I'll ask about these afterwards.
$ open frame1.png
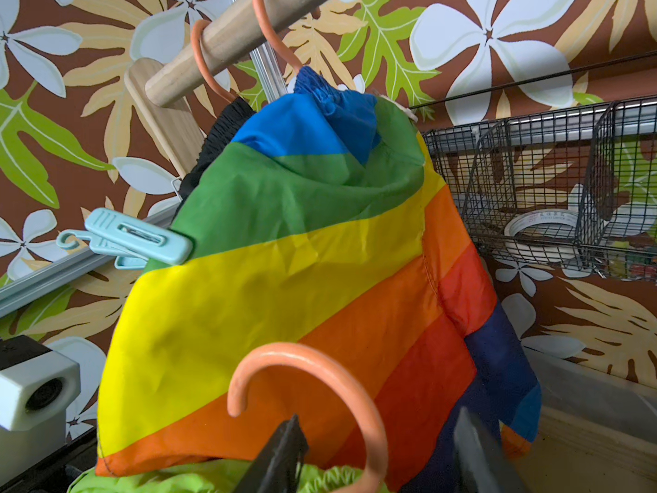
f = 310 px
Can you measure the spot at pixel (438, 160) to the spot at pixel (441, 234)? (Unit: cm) 23.9
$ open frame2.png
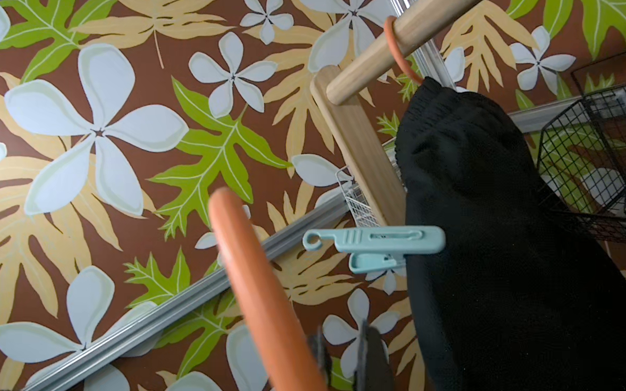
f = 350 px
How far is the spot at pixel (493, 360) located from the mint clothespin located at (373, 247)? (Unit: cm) 8.1
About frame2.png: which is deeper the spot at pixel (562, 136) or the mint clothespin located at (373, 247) spot at pixel (562, 136)
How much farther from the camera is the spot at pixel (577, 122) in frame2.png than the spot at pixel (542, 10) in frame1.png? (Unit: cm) 15.0
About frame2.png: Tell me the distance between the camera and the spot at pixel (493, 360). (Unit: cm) 19.1
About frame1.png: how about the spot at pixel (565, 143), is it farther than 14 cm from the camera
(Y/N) Y
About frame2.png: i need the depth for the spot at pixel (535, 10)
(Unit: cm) 46.1
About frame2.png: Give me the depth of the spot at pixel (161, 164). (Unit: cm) 59.9
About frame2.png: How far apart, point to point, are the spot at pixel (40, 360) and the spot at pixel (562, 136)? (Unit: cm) 85.2
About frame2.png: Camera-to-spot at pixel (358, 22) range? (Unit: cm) 67.7
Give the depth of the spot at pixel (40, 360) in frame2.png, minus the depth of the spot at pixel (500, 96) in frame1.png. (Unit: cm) 17.8
